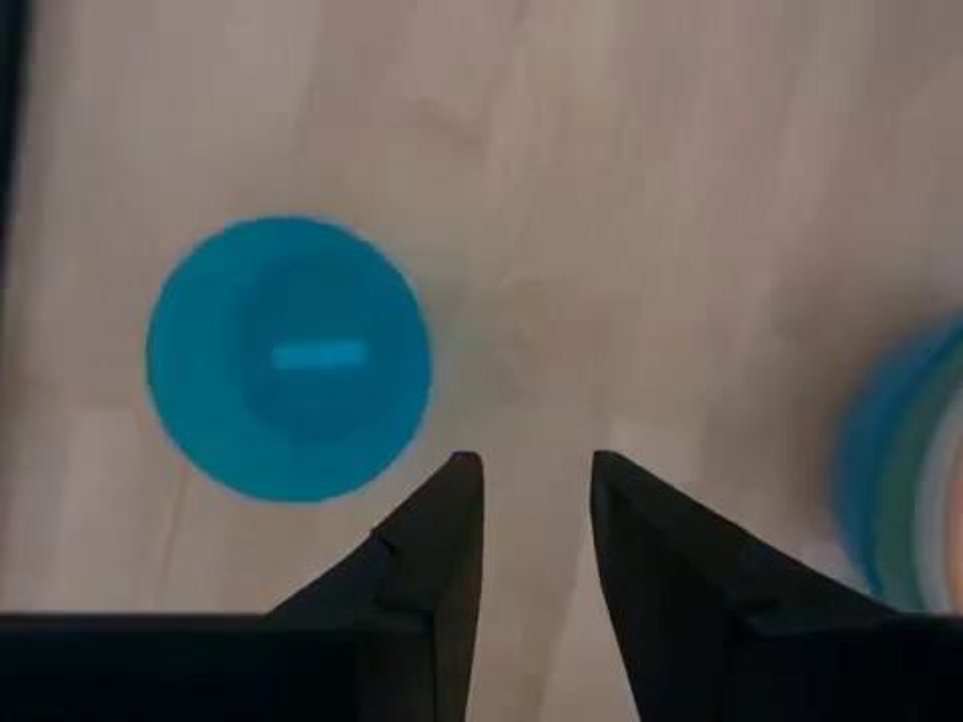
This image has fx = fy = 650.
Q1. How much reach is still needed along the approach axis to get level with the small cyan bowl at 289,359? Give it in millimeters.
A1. 195

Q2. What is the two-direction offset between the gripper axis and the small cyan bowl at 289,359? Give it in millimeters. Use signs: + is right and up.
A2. (-104, -47)

